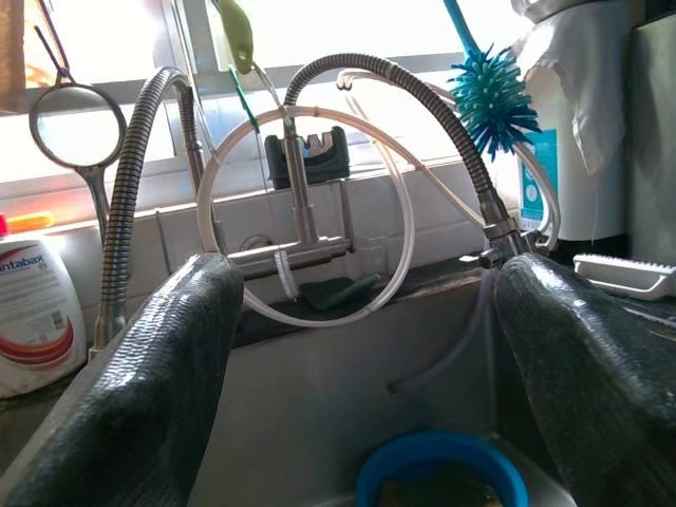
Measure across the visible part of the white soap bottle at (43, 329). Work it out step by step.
Actual span ≈ 12.8 cm
Opposite edges: (43, 239), (43, 386)
Apparent span = 386 − 239 = 147 px
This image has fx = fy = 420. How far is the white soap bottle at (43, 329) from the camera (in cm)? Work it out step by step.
Distance = focal length × actual span / apparent span = 420 × 12.8 / 147 = 36.6 cm
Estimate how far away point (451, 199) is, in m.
0.436
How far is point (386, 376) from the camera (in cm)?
46.1
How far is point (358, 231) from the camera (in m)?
0.472
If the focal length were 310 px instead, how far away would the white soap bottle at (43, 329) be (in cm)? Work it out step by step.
Distance = focal length × actual span / apparent span = 310 × 12.8 / 147 = 27.0 cm
